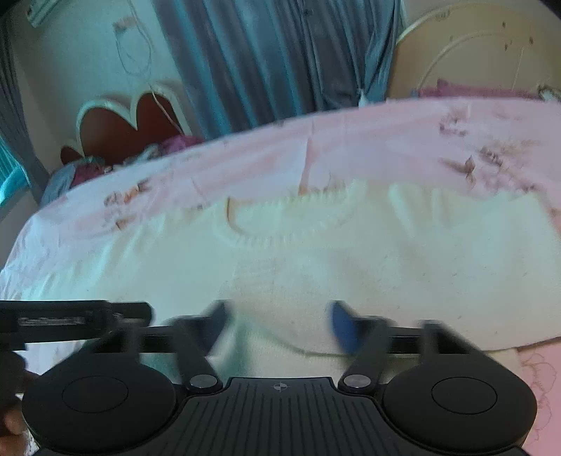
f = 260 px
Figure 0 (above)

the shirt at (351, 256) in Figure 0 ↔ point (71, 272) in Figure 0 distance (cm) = 41.2
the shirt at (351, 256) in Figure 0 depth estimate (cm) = 20.3
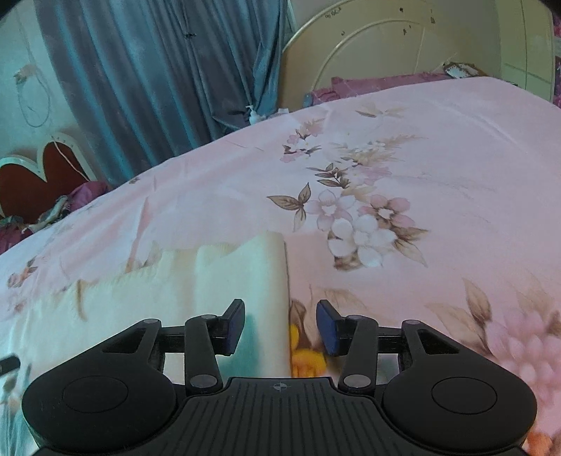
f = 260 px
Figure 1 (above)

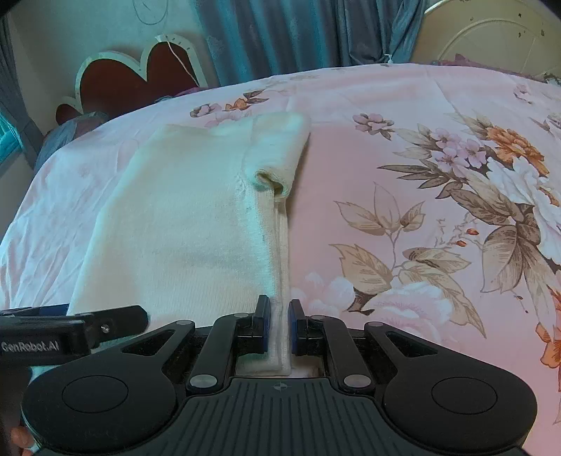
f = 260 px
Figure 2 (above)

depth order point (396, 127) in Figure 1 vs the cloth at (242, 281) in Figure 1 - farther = point (396, 127) in Figure 1
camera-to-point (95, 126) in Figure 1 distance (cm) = 112.3
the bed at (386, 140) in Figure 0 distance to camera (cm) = 32.4
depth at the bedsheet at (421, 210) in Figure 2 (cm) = 18.1
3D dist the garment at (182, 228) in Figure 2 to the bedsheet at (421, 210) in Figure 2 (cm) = 17.8
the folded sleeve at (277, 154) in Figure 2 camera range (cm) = 19.7
